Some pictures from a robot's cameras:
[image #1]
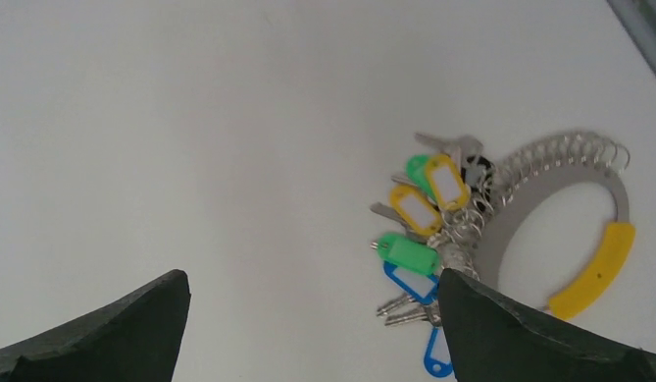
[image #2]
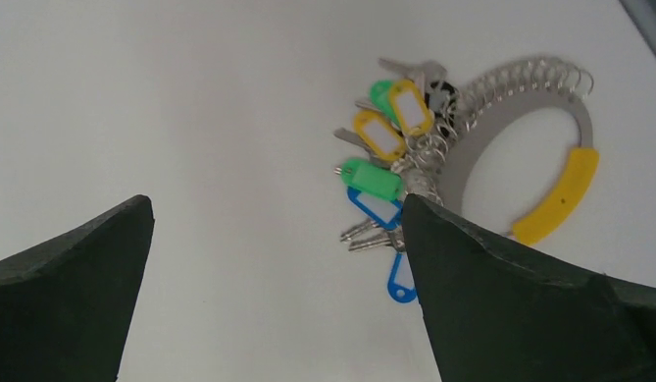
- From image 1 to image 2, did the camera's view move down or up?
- down
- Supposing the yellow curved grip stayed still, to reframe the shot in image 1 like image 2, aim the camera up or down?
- down
